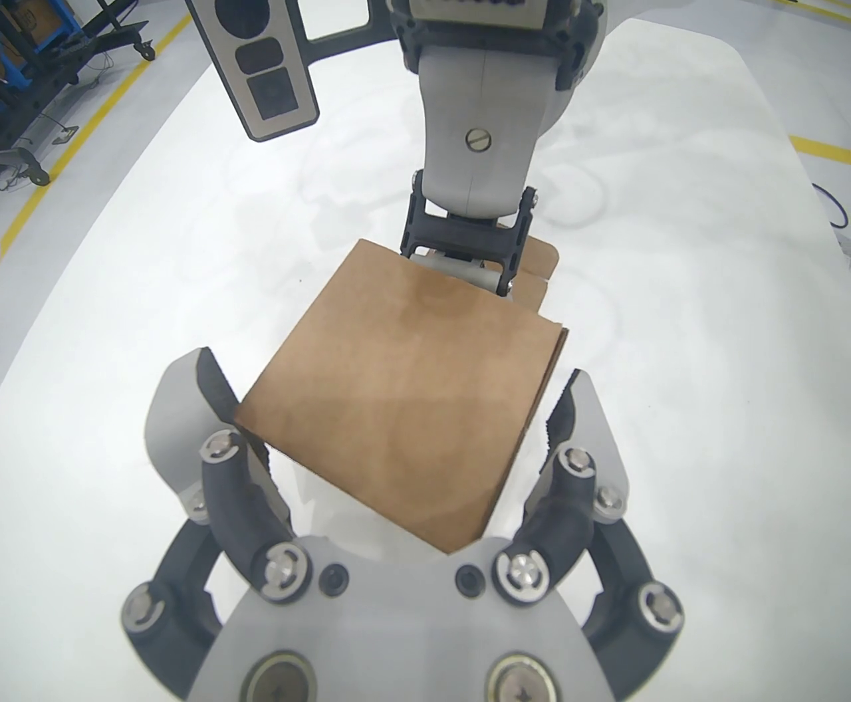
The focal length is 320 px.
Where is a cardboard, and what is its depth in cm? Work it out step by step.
Location: (409, 381)
Edge pixels: (302, 318), (518, 448)
Size in pixels = sqrt((518 - 302)**2 + (448 - 318)**2) = 252 px
True size ~ 8.2 cm
Depth = focal length * true size / size in pixels = 320 * 8.2 / 252 = 10.4 cm
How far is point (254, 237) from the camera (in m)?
0.226
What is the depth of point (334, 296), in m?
0.113
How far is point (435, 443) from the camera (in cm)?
9.1
